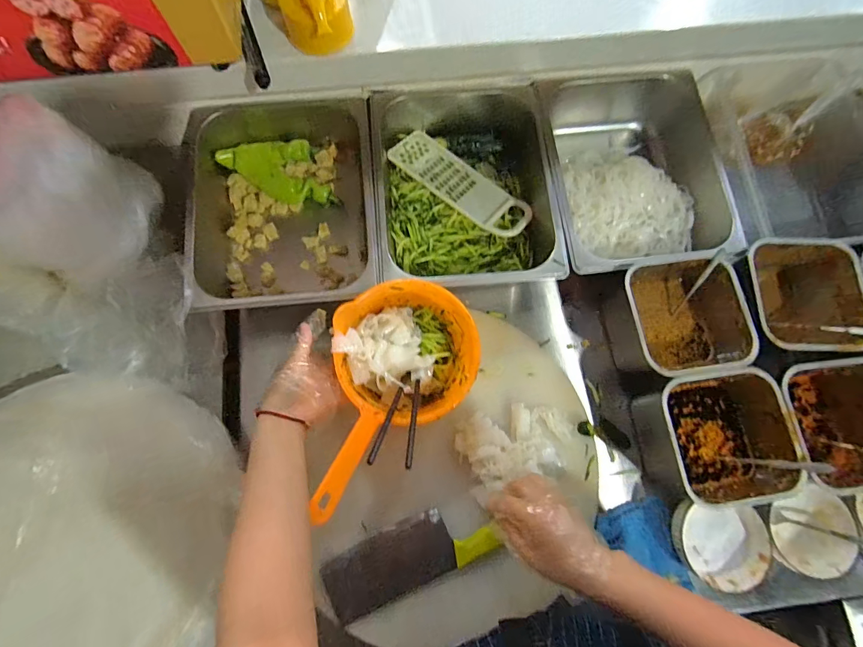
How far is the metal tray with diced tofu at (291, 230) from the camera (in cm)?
63.3
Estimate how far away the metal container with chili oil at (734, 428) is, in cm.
52.6
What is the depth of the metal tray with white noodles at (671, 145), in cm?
64.3
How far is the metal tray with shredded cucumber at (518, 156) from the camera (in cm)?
62.9
